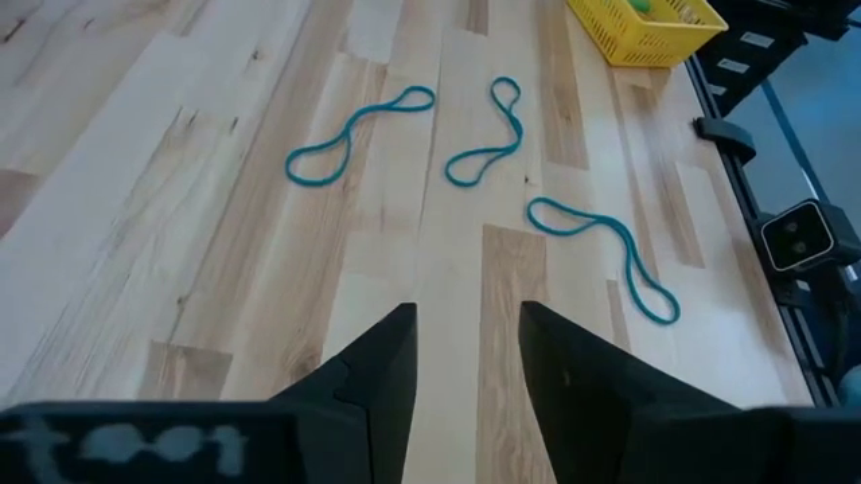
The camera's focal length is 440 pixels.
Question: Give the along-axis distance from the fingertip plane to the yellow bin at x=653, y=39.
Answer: 36.4cm

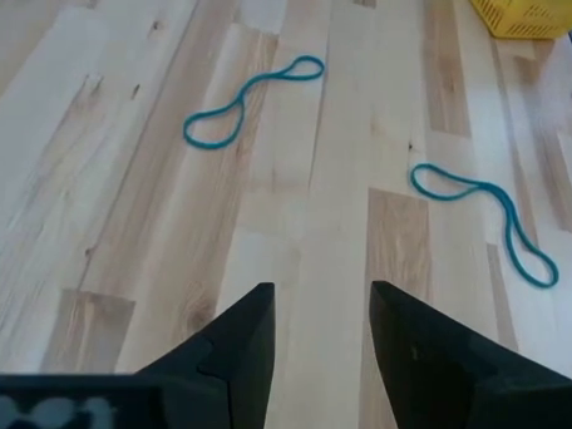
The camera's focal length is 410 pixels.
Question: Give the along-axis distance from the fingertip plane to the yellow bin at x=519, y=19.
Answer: 35.4cm

